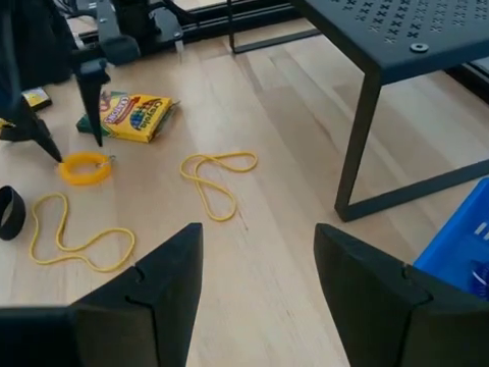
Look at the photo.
Across and up/down, how far is the rack at 437,41 from where the TCP is pointing (cm)?
10.8 cm to the right, then 6.5 cm up
What's the range from the camera to the rack at 437,41 (cm)?
19.0 cm
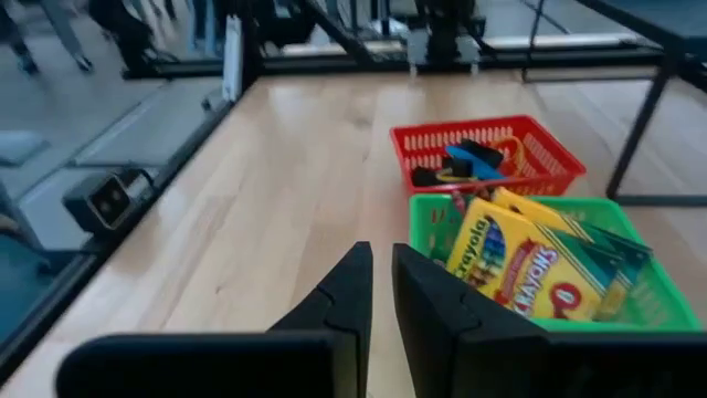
Across and up/down, how far is the green basket at 646,304 from where the TCP is pointing (cm)?
16.7 cm to the right, then 8.0 cm down
What's the range from the camera to the green basket at 646,304 (cm)?
21.4 cm
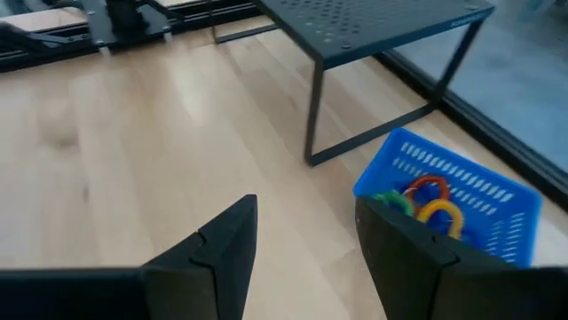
What's the range from the camera to the blue basket at 448,200 (cm)?
30.2 cm
